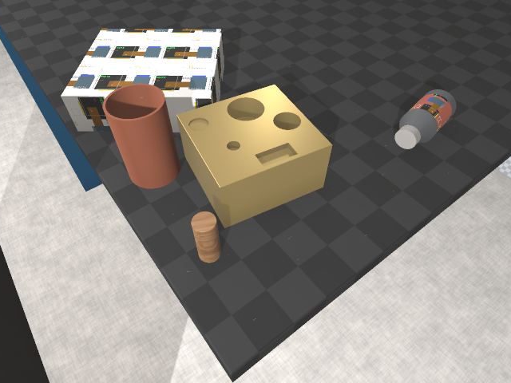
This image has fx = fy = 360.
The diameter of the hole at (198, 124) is 2.4 centimetres.
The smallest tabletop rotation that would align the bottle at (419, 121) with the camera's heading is 42°.
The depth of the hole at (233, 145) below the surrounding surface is 1.0 centimetres.
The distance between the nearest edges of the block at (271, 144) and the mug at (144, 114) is 1.0 centimetres.
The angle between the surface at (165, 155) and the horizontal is 90°.
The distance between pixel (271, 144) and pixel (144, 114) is 17.1 centimetres.
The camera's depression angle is 50°.
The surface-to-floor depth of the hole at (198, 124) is 0.3 centimetres.
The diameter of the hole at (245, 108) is 4.7 centimetres.
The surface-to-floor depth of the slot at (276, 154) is 0.8 centimetres.
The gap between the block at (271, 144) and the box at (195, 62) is 2.7 centimetres.
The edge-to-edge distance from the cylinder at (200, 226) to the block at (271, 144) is 2.4 centimetres.
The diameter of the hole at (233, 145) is 1.6 centimetres.
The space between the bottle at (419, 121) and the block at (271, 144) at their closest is 12.6 centimetres.
